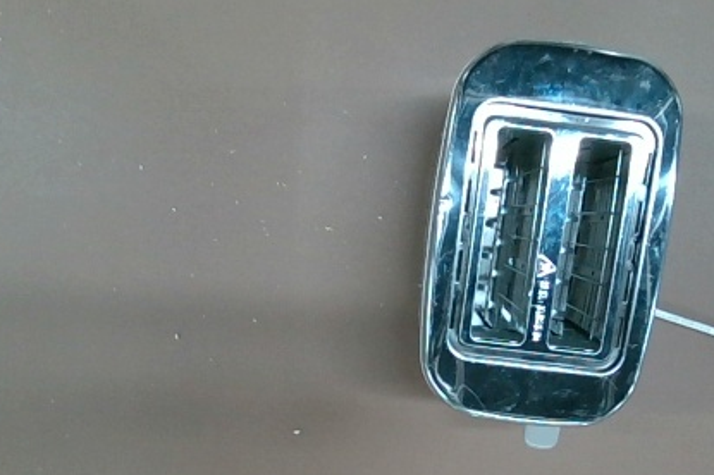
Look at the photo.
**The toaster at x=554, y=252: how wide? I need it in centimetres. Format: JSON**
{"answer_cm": 15.5}

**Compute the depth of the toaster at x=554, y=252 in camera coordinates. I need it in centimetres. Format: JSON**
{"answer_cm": 43.0}

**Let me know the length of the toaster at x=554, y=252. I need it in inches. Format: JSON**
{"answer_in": 9.6}

